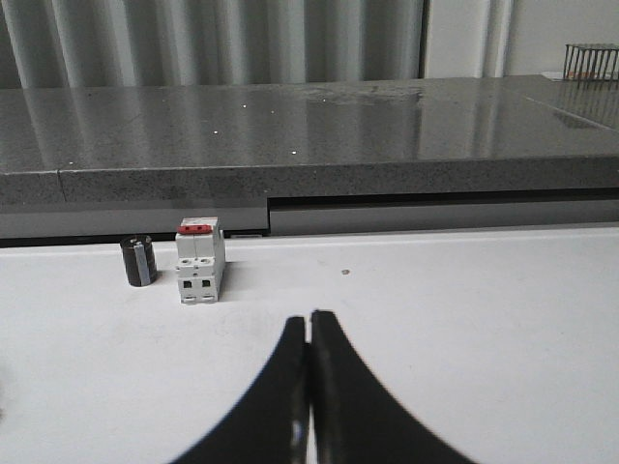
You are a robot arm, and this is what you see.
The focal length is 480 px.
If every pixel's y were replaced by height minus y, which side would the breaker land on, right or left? left
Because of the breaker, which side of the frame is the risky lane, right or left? left
